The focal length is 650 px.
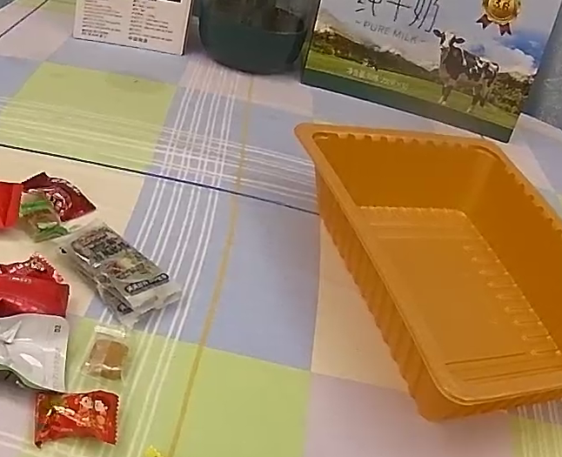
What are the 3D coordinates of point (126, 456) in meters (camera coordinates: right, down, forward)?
(-0.079, 0.120, 0.320)

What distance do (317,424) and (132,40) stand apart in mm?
530

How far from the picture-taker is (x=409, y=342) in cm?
39.7

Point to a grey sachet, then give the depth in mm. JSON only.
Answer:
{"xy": [123, 272], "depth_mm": 401}

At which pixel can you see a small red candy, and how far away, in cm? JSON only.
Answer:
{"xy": [75, 419], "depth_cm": 31.0}

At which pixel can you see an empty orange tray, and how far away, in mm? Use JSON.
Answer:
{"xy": [473, 262], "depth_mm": 550}

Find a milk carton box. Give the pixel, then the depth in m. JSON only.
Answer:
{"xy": [430, 23], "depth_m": 0.712}

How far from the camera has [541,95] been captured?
0.940 meters

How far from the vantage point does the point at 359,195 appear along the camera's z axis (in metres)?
0.559

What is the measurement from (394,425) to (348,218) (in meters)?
0.137

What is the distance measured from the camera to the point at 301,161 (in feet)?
1.988

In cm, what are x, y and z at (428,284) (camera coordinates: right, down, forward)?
(11.8, 4.1, 50.7)

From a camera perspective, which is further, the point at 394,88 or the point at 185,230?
the point at 394,88

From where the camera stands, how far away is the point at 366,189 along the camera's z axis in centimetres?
55.8

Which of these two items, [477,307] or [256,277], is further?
[477,307]

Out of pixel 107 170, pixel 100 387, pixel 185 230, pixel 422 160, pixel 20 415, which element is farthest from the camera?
pixel 422 160

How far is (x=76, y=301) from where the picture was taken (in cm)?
40.0

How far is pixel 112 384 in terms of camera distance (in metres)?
0.356

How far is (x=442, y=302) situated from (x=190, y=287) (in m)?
0.197

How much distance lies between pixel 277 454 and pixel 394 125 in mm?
473

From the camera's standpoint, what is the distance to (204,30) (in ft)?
2.419
